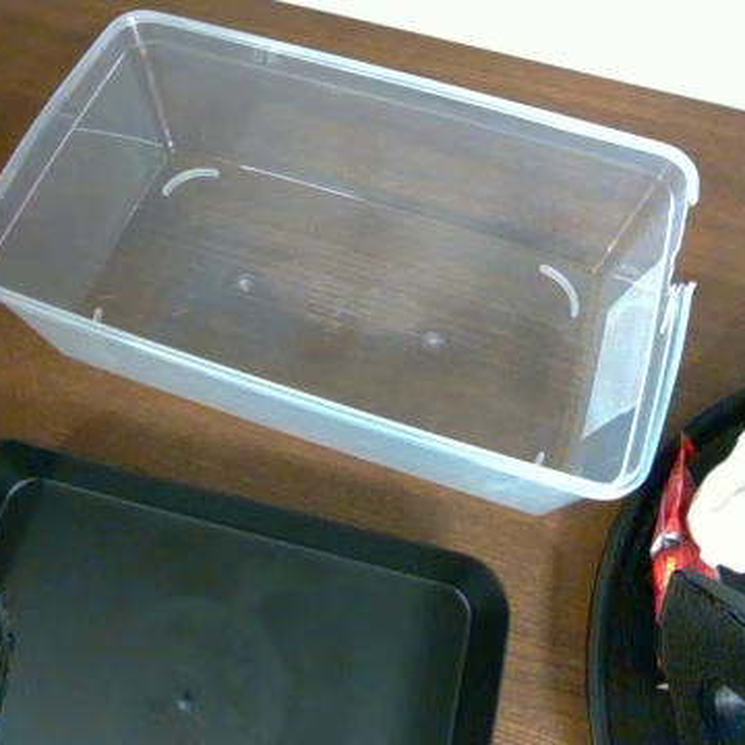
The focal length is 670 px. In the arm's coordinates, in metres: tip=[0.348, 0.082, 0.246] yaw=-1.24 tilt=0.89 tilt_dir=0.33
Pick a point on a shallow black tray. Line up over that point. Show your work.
Shallow black tray: pixel (228, 621)
Where the gripper would land: (337, 662)
Error right in the image ≈ -0.054 m
Error up in the image ≈ 0.018 m
Image right, in the arm's axes = (cos(yaw), sin(yaw)) = (cos(-1.24), sin(-1.24)) = (0.325, -0.946)
Image up, in the arm's axes = (-sin(yaw), cos(yaw)) = (0.946, 0.325)
Move = error right * image right + error up * image up = -0.054 * (0.325, -0.946) + 0.018 * (0.946, 0.325) = (-0.001, 0.057) m
Target = tip + move = (0.348, 0.082) + (-0.001, 0.057) = (0.347, 0.139) m
Length of the move = sqrt((-0.001)^2 + 0.057^2) = 0.057 m
Lined up before moving (within 0.02 m)? 0.057 >= 0.02, so no
